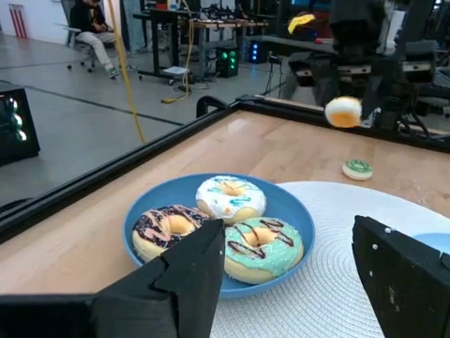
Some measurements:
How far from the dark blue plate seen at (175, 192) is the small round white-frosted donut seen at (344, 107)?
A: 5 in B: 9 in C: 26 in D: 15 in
B

